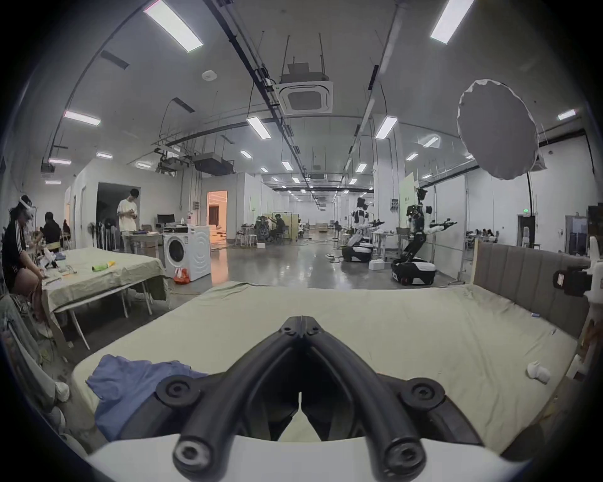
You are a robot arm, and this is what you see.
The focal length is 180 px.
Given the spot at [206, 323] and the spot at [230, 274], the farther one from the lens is the spot at [230, 274].
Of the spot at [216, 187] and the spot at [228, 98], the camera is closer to the spot at [228, 98].
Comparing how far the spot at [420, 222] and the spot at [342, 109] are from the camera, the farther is the spot at [342, 109].
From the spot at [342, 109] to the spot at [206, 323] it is 7.0 m.
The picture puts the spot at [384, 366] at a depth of 0.4 m.
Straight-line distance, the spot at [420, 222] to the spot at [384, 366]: 2.6 m.
